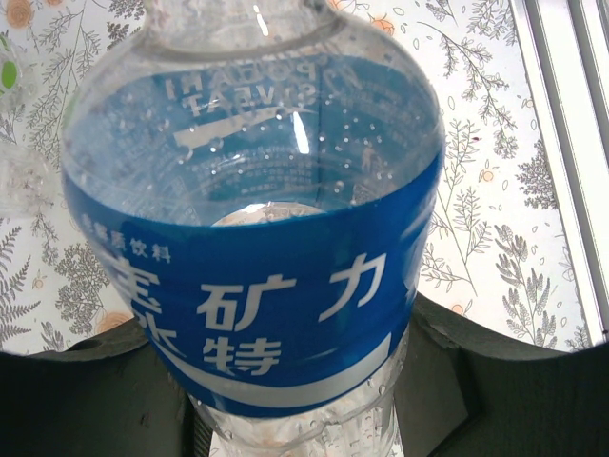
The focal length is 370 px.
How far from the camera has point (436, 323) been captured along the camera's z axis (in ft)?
0.293

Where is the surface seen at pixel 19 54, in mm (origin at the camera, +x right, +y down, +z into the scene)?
(-267, -166, 350)

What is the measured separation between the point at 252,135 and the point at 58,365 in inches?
3.09

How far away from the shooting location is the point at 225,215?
111 mm

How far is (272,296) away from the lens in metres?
0.049

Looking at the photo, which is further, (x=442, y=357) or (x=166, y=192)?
(x=166, y=192)

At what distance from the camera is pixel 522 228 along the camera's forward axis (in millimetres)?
285

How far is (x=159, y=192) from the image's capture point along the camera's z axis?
10.2 centimetres

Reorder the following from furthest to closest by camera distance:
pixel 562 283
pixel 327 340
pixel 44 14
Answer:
1. pixel 44 14
2. pixel 562 283
3. pixel 327 340

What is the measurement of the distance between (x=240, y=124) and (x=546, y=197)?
0.270m

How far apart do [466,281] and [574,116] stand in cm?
14.9

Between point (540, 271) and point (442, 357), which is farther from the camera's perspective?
point (540, 271)

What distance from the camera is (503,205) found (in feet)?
0.942

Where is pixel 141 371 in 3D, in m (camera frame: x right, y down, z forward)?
(-0.031, 0.028, 0.072)

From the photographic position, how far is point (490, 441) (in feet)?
0.200

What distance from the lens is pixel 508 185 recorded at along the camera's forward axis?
287 millimetres

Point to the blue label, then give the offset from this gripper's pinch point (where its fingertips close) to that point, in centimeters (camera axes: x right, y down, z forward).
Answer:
(257,286), offset (-0.7, -1.1, -10.1)

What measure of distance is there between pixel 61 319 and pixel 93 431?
34.0 centimetres
